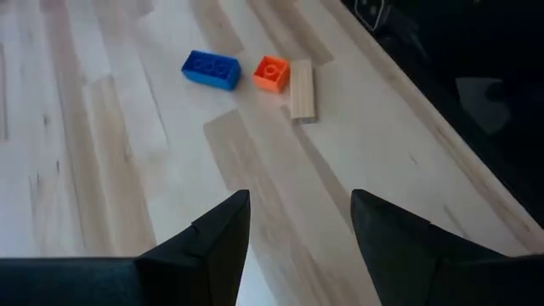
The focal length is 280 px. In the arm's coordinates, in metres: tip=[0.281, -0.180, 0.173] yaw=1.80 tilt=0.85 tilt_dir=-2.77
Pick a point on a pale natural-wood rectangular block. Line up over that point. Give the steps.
Pale natural-wood rectangular block: pixel (303, 103)
Where the gripper would land: (314, 260)
Gap right in the image ≈ 0.000 m
Gap up in the image ≈ 0.155 m
Image right, in the arm's axes = (cos(yaw), sin(yaw)) = (cos(1.80), sin(1.80)) = (-0.227, 0.974)
Image up, in the arm's axes = (-sin(yaw), cos(yaw)) = (-0.974, -0.227)
Move = gap right * image right + gap up * image up = 0.000 * (-0.227, 0.974) + 0.155 * (-0.974, -0.227) = (-0.151, -0.035) m
Target = tip + move = (0.281, -0.180) + (-0.151, -0.035) = (0.130, -0.215) m
Length of the move = sqrt((-0.151)^2 + (-0.035)^2) = 0.155 m
Lined up to begin with (within 0.02 m)? 0.155 >= 0.02, so no
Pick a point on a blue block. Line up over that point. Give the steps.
Blue block: pixel (210, 69)
Where the gripper would land: (314, 260)
Gap right in the image ≈ -0.108 m
Gap up in the image ≈ 0.214 m
Image right, in the arm's axes = (cos(yaw), sin(yaw)) = (cos(1.80), sin(1.80)) = (-0.227, 0.974)
Image up, in the arm's axes = (-sin(yaw), cos(yaw)) = (-0.974, -0.227)
Move = gap right * image right + gap up * image up = -0.108 * (-0.227, 0.974) + 0.214 * (-0.974, -0.227) = (-0.184, -0.154) m
Target = tip + move = (0.281, -0.180) + (-0.184, -0.154) = (0.097, -0.334) m
Length of the move = sqrt((-0.184)^2 + (-0.154)^2) = 0.240 m
Lined up to begin with (within 0.02 m)? 0.240 >= 0.02, so no
